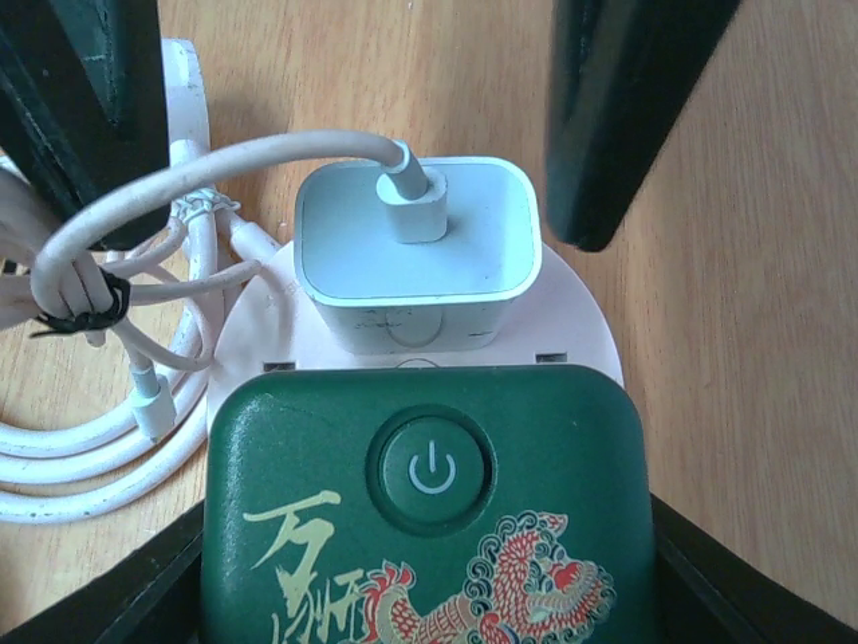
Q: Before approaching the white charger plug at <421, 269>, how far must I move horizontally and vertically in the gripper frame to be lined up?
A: It's 0.1 centimetres left and 4.0 centimetres up in the gripper's frame.
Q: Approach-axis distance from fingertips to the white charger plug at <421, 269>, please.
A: 1.3 centimetres or so.
